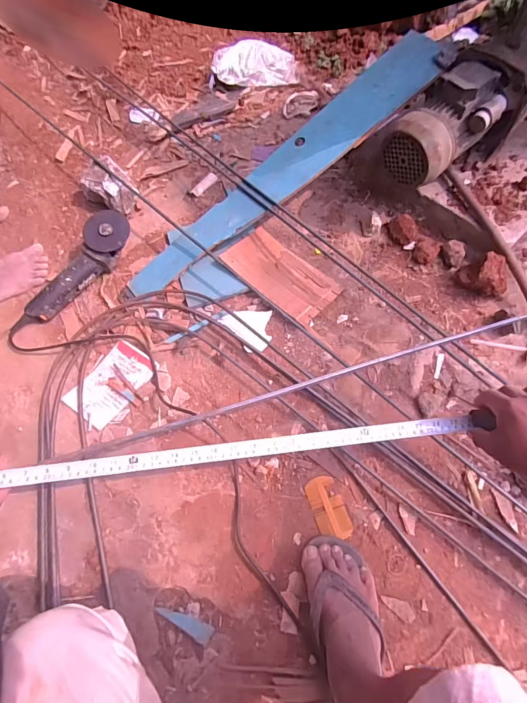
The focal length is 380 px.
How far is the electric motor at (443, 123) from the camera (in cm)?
76.9
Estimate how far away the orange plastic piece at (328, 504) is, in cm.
65.4
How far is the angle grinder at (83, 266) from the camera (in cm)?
85.0
